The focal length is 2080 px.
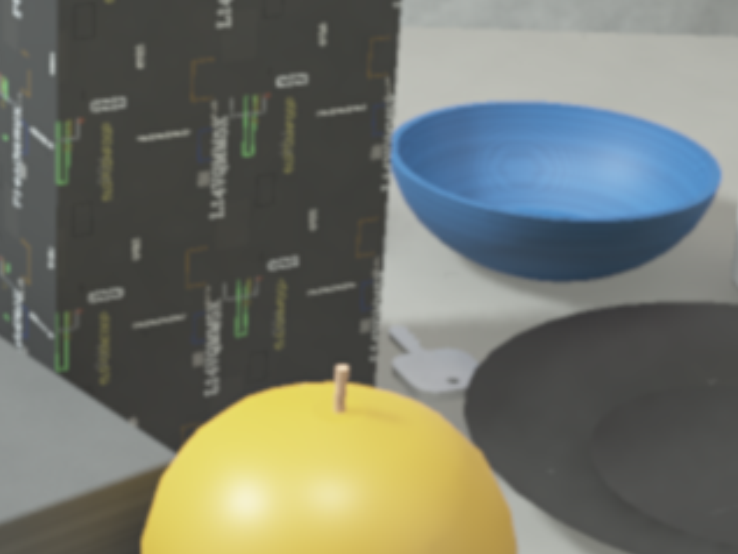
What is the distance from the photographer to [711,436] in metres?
0.592

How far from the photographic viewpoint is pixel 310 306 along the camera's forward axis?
57.3cm

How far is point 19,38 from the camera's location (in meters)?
0.523

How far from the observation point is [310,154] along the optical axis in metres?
0.553

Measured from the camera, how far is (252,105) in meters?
0.538

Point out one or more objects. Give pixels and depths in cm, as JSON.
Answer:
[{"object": "bowl", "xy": [552, 180], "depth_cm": 74.6}, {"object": "box", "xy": [185, 101], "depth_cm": 52.7}, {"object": "key", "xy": [429, 368], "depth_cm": 62.1}]

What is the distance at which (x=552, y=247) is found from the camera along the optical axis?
65.7 centimetres

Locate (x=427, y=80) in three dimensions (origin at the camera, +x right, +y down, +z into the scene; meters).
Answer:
(0.025, -0.083, 0.876)

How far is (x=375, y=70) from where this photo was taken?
554mm

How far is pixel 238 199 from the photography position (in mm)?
547
